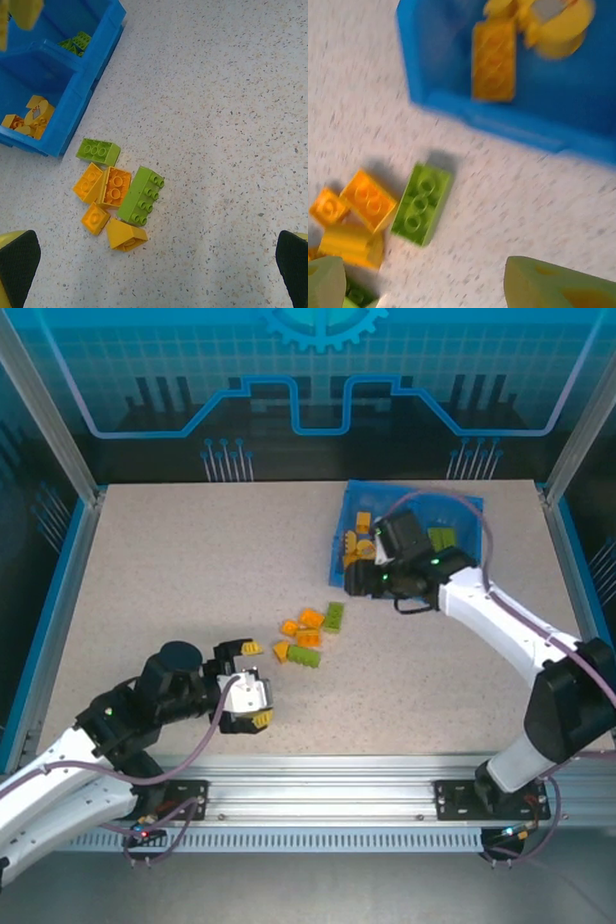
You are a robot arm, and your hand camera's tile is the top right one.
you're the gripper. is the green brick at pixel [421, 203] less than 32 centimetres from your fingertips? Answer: yep
